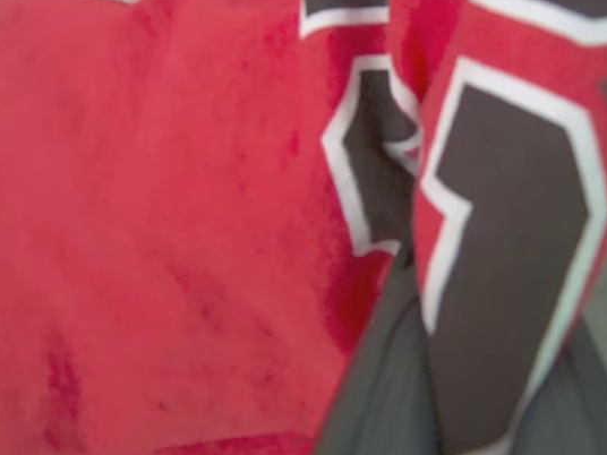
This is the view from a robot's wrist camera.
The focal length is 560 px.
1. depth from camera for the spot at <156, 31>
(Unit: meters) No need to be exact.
0.14 m
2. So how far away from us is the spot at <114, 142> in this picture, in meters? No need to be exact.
0.15 m
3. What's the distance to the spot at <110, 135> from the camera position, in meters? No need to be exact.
0.15 m
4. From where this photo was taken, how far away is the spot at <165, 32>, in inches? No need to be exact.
6 in
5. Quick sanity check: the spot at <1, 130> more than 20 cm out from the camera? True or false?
false
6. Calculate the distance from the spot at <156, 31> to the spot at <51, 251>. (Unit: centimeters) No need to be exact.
6 cm
